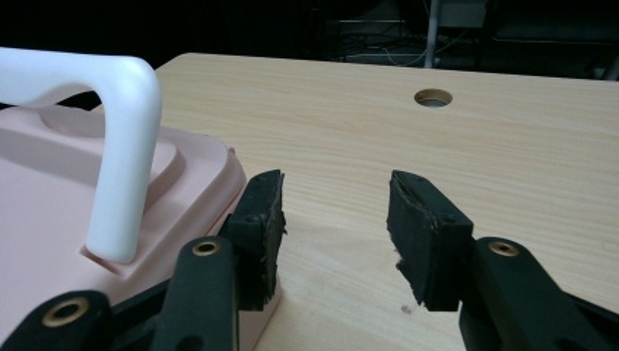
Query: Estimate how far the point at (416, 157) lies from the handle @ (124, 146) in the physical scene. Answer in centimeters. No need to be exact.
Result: Somewhere around 30 centimeters.
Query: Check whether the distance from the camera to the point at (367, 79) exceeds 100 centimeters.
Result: no
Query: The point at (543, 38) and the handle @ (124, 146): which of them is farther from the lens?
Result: That would be the point at (543, 38).
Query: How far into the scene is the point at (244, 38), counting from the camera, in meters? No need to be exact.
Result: Roughly 1.72 meters from the viewpoint.
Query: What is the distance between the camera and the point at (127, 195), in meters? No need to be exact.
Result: 0.11 meters from the camera.
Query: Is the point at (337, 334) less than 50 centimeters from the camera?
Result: yes
